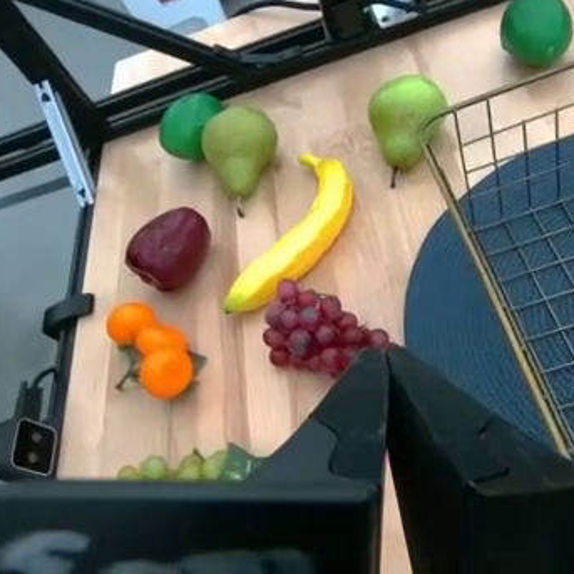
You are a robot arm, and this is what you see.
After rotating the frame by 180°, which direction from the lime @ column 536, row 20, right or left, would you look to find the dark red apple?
right
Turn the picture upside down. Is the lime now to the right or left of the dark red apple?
left
